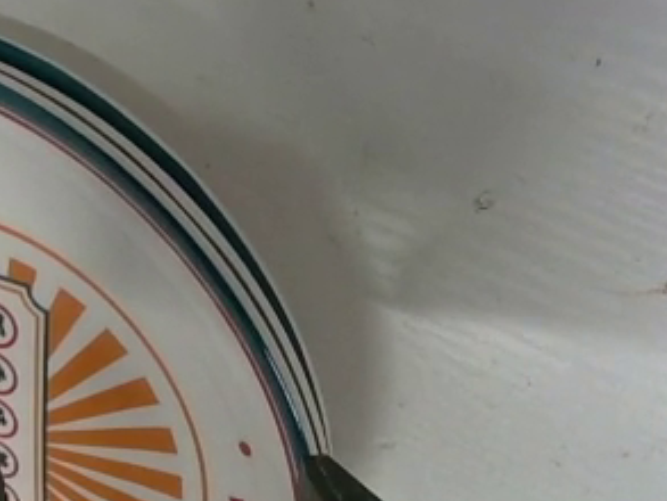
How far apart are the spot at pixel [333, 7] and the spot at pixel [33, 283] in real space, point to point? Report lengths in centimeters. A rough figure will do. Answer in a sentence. Taking depth into account, the spot at pixel [333, 7] and the spot at pixel [33, 283] are 8 cm apart.
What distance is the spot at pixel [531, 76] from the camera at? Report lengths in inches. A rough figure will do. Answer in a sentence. From the viewpoint of this photo, the spot at pixel [531, 76] is 6 in away.
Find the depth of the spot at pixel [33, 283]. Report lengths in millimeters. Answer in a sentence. The spot at pixel [33, 283] sits 180 mm from the camera.
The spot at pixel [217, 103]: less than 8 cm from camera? nope
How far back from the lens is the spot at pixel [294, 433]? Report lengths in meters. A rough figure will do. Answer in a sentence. The distance between the lens and the spot at pixel [294, 433] is 0.16 m.
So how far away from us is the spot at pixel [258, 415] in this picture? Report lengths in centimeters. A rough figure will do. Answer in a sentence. Relative to the camera, the spot at pixel [258, 415] sits at a depth of 17 cm.
